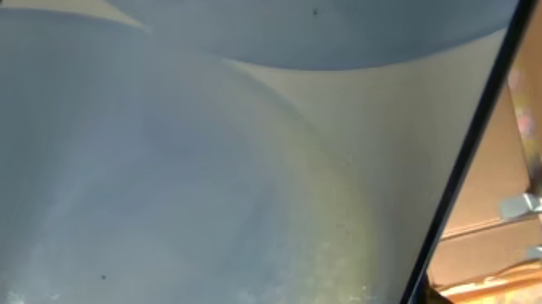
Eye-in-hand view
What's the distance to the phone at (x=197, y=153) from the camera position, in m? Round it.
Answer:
about 0.07 metres
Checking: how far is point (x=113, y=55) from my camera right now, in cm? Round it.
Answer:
about 6 centimetres
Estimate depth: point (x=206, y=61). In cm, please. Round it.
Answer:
about 6 centimetres
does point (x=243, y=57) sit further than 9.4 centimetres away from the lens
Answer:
no
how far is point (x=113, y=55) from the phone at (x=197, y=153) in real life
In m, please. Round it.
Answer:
about 0.02 metres
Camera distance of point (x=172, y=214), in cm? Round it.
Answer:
about 8 centimetres
